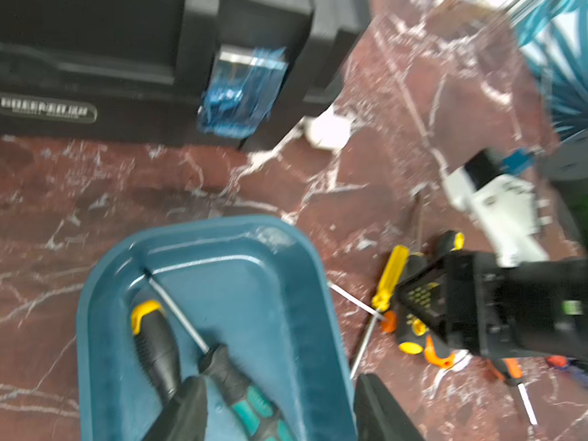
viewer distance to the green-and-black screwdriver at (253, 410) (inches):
9.5
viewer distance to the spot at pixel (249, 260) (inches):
11.8
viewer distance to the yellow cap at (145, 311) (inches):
9.3
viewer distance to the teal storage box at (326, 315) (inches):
10.0
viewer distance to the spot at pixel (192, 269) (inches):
10.9
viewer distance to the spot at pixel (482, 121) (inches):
20.4
